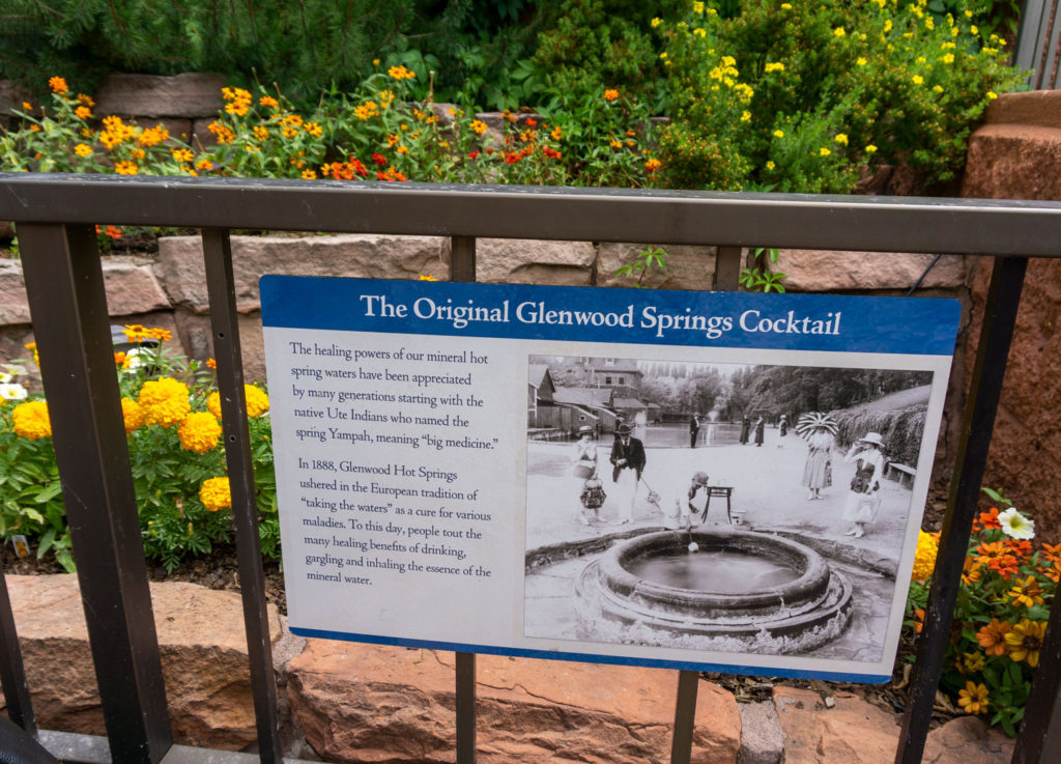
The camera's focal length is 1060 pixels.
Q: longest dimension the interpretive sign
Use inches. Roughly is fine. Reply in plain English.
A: Lengthwise, the interpretive sign comes in at around 23 inches.
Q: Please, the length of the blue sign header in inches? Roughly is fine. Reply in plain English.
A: The longest side of the blue sign header is approximately 24 inches.
